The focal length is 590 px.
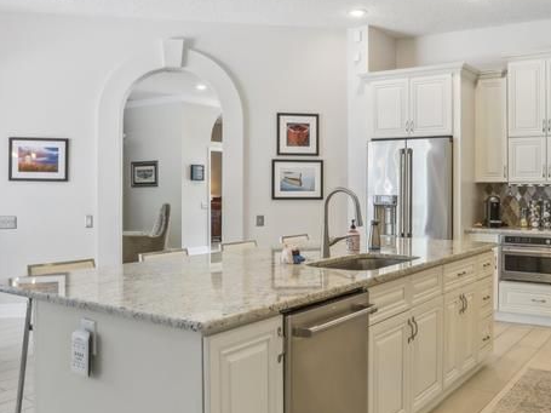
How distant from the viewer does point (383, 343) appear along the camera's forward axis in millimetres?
2633

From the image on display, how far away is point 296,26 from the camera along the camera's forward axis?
5.97 m

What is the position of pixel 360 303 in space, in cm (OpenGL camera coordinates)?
(35, -40, -238)

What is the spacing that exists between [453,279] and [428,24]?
3459 mm

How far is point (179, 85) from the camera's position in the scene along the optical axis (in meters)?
9.04

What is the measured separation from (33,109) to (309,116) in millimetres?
2654

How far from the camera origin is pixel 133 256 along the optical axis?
820 centimetres

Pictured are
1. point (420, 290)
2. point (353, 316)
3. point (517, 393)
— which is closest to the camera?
point (353, 316)

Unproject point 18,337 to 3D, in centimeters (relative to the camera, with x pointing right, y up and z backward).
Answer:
(-214, -110, -516)

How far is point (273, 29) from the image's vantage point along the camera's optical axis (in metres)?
6.00

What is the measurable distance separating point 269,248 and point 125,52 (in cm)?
307

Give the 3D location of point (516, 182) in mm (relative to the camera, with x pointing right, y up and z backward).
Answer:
(2320, 233, -5431)

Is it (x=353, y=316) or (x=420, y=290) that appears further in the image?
(x=420, y=290)

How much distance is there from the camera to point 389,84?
5.80 metres

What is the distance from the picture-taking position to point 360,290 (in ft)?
7.96

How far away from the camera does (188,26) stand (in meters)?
5.92

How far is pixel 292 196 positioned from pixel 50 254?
7.86ft

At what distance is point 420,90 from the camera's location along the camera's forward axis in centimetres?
560

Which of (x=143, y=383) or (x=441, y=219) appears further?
(x=441, y=219)

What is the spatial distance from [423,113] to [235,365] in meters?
4.30

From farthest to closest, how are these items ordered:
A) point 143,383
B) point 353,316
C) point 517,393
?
1. point 517,393
2. point 353,316
3. point 143,383

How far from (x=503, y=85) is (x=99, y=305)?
4726 mm

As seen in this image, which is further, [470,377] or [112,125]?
[112,125]
